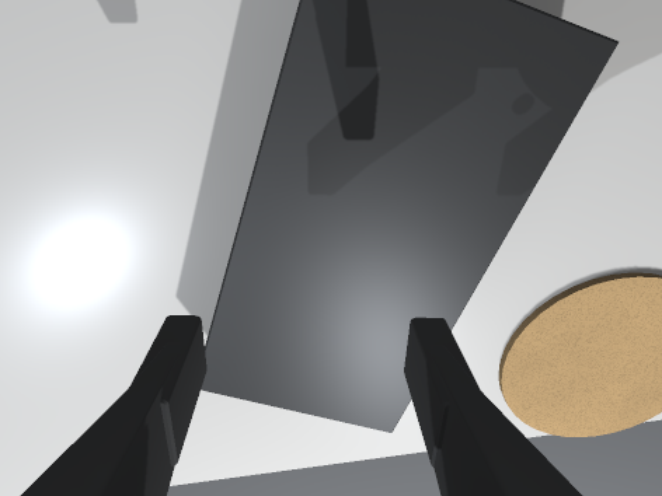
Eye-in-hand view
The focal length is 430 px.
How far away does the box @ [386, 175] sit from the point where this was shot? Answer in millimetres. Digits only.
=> 142
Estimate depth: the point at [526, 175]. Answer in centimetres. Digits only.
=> 14.4
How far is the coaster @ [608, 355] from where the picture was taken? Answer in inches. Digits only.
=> 8.7
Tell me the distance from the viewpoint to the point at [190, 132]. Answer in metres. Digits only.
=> 0.165
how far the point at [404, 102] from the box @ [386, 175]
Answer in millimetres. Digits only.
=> 23
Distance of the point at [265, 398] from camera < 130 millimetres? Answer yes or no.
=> no
